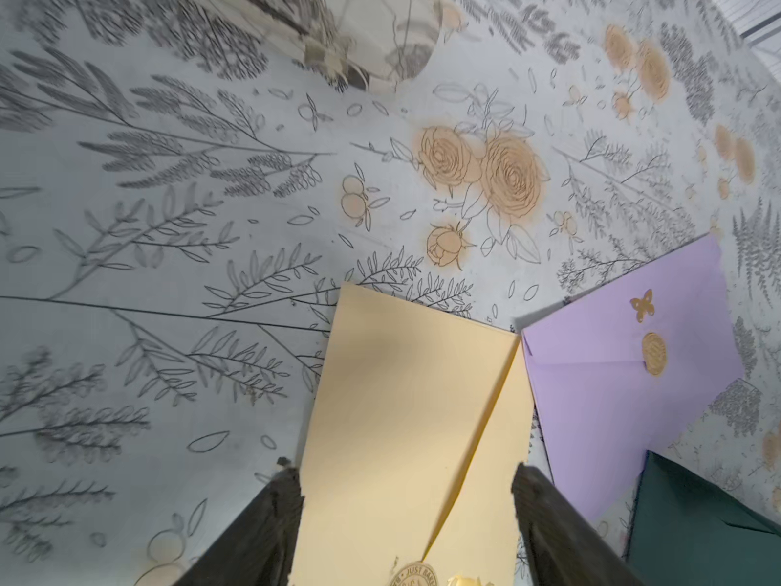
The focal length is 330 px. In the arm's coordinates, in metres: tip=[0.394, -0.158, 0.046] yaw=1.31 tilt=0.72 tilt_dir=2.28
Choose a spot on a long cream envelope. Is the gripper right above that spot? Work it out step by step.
Long cream envelope: at (417, 443)
Going straight down, the gripper lands at: (361, 445)
Offset right in the image ≈ 0.025 m
Offset up in the image ≈ -0.003 m
Image right, in the arm's axes = (cos(yaw), sin(yaw)) = (cos(1.31), sin(1.31)) = (0.258, 0.966)
Image up, in the arm's axes = (-sin(yaw), cos(yaw)) = (-0.966, 0.258)
Move = offset right × image right + offset up × image up = 0.025 × (0.258, 0.966) + (-0.003) × (-0.966, 0.258) = (0.009, 0.023) m
New position = tip + move = (0.394, -0.158) + (0.009, 0.023) = (0.403, -0.135) m
Distance to move = √(0.009² + 0.023²) = 0.025 m
Lined up (within 0.02 m)? 0.025 ≥ 0.02, so no
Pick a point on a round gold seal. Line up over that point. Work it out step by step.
Round gold seal: at (652, 345)
Going straight down, the gripper lands at: (361, 445)
Offset right in the image ≈ 0.198 m
Offset up in the image ≈ 0.031 m
Image right, in the arm's axes = (cos(yaw), sin(yaw)) = (cos(1.31), sin(1.31)) = (0.258, 0.966)
Image up, in the arm's axes = (-sin(yaw), cos(yaw)) = (-0.966, 0.258)
Move = offset right × image right + offset up × image up = 0.198 × (0.258, 0.966) + 0.031 × (-0.966, 0.258) = (0.021, 0.199) m
New position = tip + move = (0.394, -0.158) + (0.021, 0.199) = (0.415, 0.041) m
Distance to move = √(0.021² + 0.199²) = 0.200 m
Lined up to begin with (within 0.02 m)? 0.200 ≥ 0.02, so no
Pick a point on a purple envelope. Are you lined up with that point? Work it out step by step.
Purple envelope: at (613, 410)
Going straight down, the gripper lands at: (361, 445)
Offset right in the image ≈ 0.153 m
Offset up in the image ≈ -0.003 m
Image right, in the arm's axes = (cos(yaw), sin(yaw)) = (cos(1.31), sin(1.31)) = (0.258, 0.966)
Image up, in the arm's axes = (-sin(yaw), cos(yaw)) = (-0.966, 0.258)
Move = offset right × image right + offset up × image up = 0.153 × (0.258, 0.966) + (-0.003) × (-0.966, 0.258) = (0.042, 0.147) m
New position = tip + move = (0.394, -0.158) + (0.042, 0.147) = (0.436, -0.011) m
Distance to move = √(0.042² + 0.147²) = 0.153 m
Lined up (within 0.02 m)? 0.153 ≥ 0.02, so no
